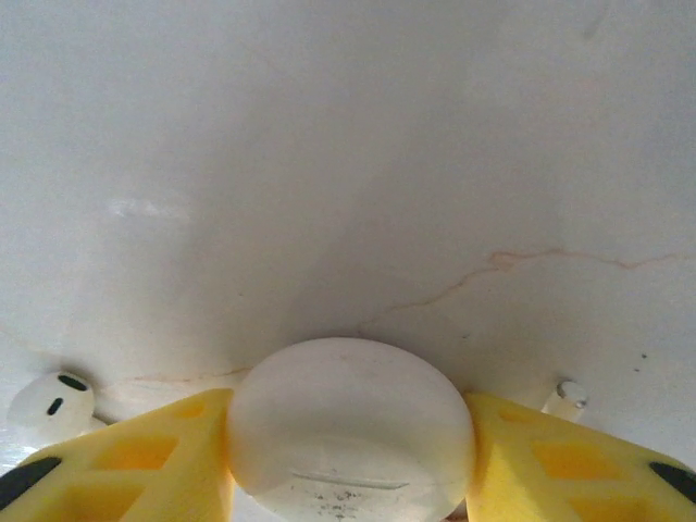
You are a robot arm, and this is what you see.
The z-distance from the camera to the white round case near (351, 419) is 7cm.
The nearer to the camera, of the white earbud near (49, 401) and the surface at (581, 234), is the surface at (581, 234).
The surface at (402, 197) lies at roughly 7cm from the camera.
